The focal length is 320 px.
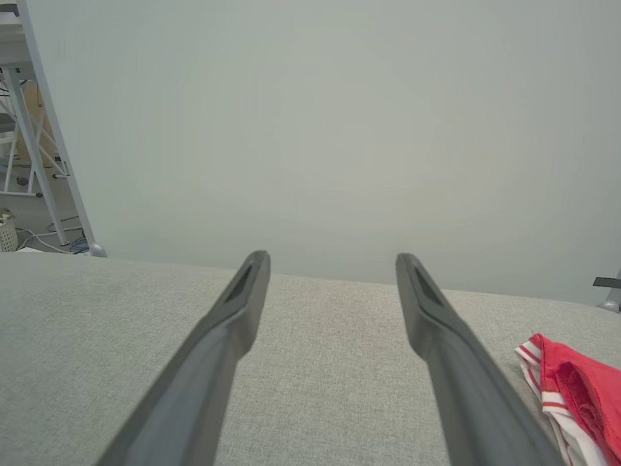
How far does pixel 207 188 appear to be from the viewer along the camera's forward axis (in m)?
0.698

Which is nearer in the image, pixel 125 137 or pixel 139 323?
pixel 139 323

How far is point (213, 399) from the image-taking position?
0.066 meters

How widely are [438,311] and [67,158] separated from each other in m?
0.935

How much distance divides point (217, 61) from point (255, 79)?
0.079 metres

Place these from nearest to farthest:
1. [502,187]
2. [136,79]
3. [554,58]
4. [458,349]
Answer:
1. [458,349]
2. [554,58]
3. [502,187]
4. [136,79]

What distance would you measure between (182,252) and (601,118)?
866 mm

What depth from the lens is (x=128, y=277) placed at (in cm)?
46.3

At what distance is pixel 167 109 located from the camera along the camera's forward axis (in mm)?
644

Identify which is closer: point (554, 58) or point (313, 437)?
point (313, 437)

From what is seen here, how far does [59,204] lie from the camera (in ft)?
6.776

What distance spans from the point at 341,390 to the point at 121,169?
70.9 cm

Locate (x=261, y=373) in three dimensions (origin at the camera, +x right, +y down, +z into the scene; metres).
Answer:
(-0.045, 0.129, 0.292)

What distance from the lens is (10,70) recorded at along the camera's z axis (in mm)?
1222

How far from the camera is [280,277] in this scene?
466 mm

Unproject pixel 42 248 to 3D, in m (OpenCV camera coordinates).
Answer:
(-1.189, 0.071, 1.414)

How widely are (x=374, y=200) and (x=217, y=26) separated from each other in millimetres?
421

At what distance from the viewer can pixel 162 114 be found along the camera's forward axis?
650 millimetres

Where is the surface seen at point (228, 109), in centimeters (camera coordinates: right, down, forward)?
(-15.7, -23.6, 61.3)

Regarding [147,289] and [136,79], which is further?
[136,79]

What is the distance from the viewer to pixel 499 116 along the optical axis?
506 mm

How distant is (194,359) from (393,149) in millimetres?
558

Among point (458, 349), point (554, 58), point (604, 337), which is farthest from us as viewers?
point (554, 58)
